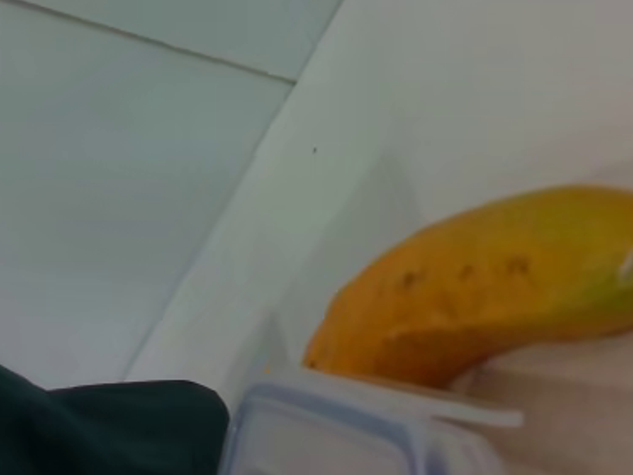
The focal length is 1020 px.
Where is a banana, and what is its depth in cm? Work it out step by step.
Pixel: (504, 284)
Endpoints: (476, 209), (518, 346)
Apparent size = sqrt((518 - 476)^2 + (346 - 209)^2) = 143 px
Actual size: about 3.6 cm
Distance from the camera = focal length * actual size / apparent size = 1020 * 3.6 / 143 = 25.7 cm
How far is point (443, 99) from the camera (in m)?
0.380
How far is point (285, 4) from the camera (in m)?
0.534
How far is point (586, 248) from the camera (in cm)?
23.2
